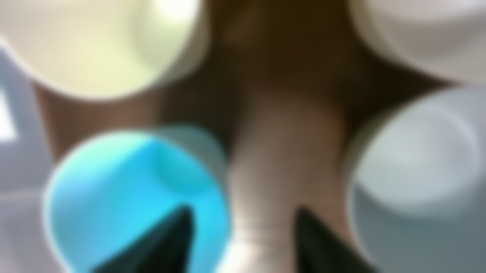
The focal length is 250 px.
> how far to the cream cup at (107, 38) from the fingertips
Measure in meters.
0.124 metres.
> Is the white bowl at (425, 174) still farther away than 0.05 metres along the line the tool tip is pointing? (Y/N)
Y.
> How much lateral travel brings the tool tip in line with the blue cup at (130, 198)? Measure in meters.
0.063 metres to the left.
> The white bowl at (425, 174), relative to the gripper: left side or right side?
Right.
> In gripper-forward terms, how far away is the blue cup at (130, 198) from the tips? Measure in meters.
0.041 metres.
